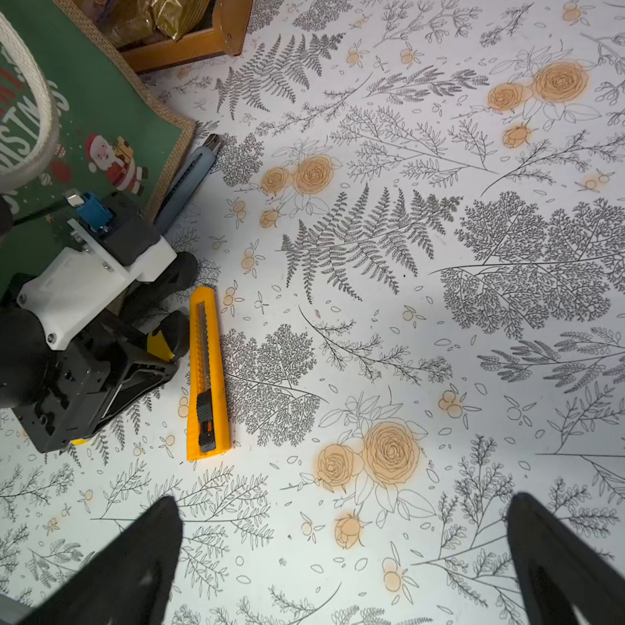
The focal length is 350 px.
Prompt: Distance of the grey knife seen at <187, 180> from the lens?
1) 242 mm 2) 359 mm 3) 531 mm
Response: 2

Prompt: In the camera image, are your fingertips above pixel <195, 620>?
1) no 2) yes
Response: 2

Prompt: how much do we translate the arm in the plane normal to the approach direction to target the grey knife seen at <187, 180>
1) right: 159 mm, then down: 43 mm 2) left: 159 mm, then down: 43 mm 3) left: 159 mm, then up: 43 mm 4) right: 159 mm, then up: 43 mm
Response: 3

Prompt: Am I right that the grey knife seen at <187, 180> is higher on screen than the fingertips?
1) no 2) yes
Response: 2

